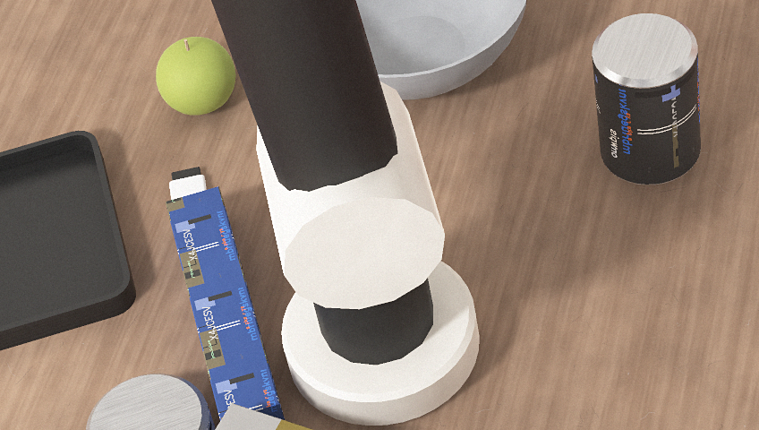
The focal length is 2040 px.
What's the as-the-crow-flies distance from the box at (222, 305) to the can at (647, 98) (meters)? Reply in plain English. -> 0.33 m or so.
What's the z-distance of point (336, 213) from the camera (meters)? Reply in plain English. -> I'd estimate 1.24 m.
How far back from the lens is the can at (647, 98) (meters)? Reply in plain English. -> It's roughly 1.42 m from the lens.
